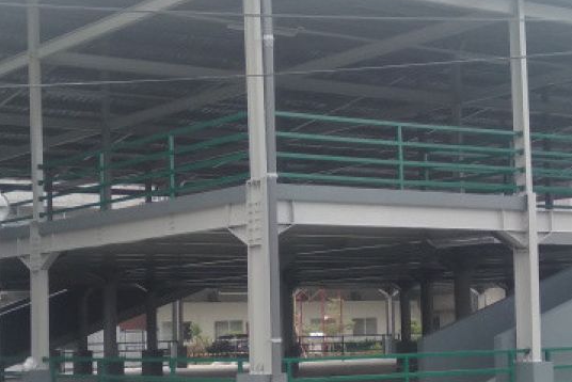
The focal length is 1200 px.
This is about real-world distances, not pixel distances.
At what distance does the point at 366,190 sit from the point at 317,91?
7.15 m

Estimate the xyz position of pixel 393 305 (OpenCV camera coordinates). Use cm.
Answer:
(542, 580, 6066)

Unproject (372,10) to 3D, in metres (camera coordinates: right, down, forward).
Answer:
(1.36, -2.83, 18.99)

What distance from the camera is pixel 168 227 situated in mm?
16482

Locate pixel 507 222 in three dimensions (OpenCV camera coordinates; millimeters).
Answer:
(3165, 453, 17247)

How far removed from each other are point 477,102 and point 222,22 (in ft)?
27.1

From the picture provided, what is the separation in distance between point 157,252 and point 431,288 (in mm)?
12628

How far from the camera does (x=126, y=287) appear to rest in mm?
30365

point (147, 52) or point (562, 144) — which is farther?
point (562, 144)

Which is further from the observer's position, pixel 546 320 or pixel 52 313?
pixel 52 313

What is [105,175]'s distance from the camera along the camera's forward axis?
18684 millimetres

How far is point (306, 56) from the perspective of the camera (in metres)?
22.1

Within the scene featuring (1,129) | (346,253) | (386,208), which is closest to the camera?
(386,208)

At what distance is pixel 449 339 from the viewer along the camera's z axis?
19027 millimetres

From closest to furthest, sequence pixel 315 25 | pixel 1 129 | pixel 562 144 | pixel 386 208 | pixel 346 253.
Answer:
pixel 386 208, pixel 315 25, pixel 346 253, pixel 1 129, pixel 562 144

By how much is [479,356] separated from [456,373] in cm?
270

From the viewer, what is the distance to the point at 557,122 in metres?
29.4

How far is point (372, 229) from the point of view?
1774 cm

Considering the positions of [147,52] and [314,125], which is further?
[314,125]

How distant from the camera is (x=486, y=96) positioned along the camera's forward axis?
23181 millimetres

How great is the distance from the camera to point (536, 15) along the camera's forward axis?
18.2 m

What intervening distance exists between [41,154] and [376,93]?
711cm

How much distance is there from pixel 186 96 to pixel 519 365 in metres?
9.10
